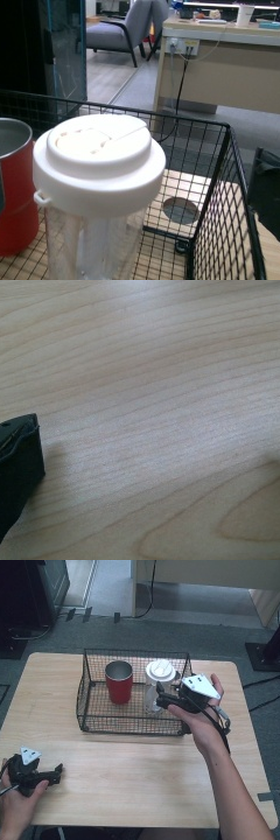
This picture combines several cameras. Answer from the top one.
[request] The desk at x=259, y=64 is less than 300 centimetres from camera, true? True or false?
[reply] true
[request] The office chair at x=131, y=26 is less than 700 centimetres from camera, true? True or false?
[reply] true
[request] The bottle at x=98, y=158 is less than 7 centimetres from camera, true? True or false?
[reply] false
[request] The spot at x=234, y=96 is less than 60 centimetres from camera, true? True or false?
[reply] false
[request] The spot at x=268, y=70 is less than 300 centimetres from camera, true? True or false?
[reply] true
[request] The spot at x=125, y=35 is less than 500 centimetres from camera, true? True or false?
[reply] true
